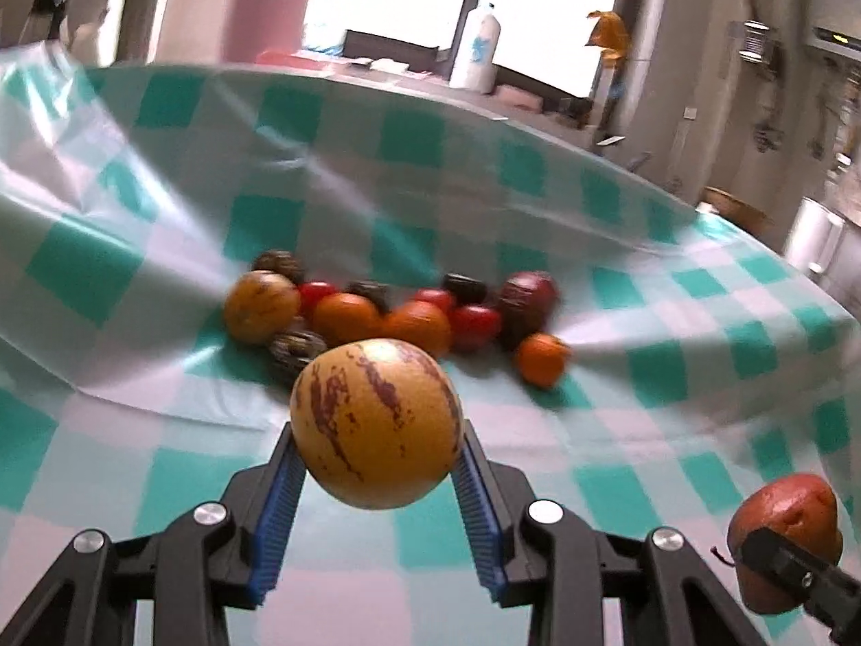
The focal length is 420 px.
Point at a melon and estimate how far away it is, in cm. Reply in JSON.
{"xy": [375, 424], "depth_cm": 9.1}
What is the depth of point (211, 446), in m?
0.19
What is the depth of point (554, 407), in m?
0.28
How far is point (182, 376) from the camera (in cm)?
22.3
